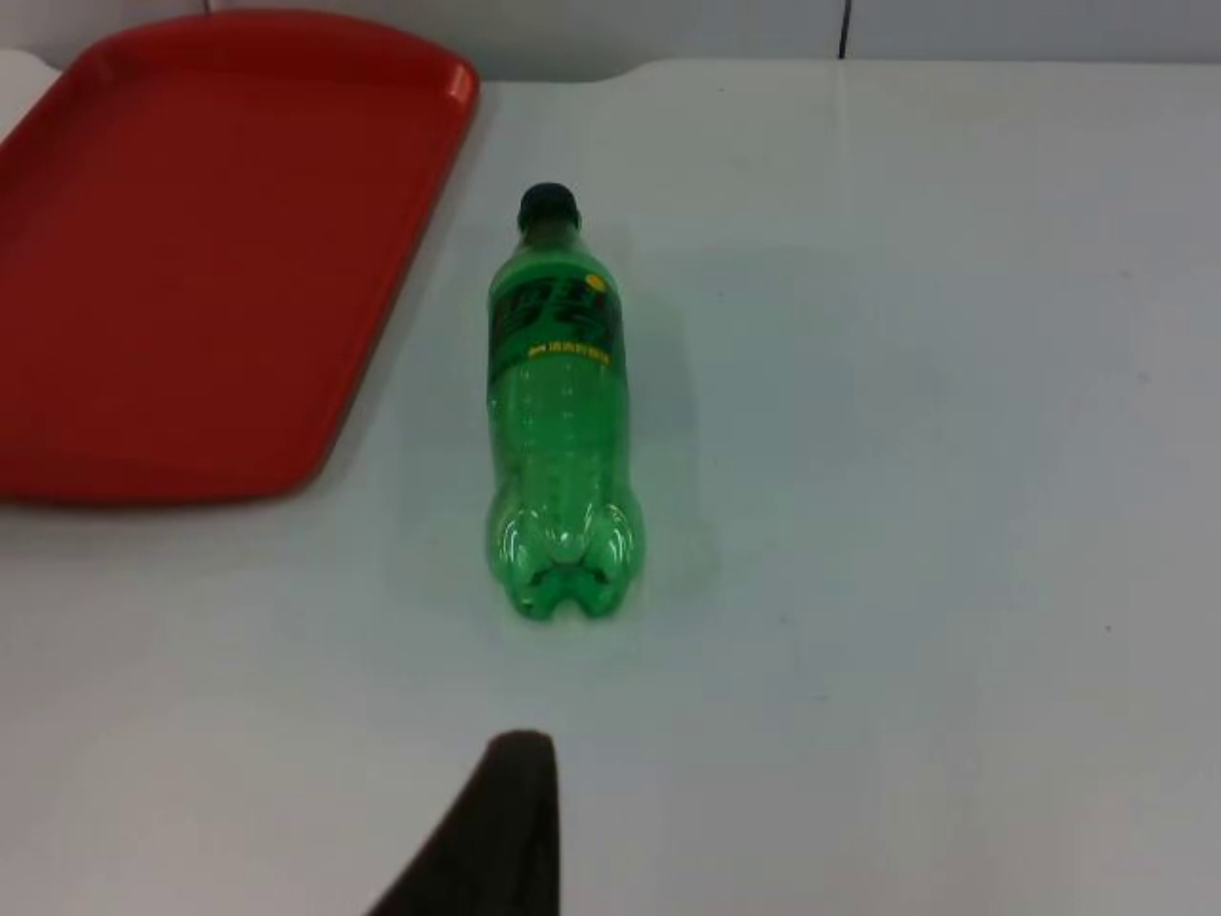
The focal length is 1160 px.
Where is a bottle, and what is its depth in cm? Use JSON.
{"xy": [565, 535], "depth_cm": 43.7}
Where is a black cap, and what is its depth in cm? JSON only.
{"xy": [548, 201], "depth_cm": 57.3}
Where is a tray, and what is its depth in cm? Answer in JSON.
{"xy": [222, 182], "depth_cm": 65.6}
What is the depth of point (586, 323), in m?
0.494
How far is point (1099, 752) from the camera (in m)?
0.421
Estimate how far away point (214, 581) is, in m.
0.479
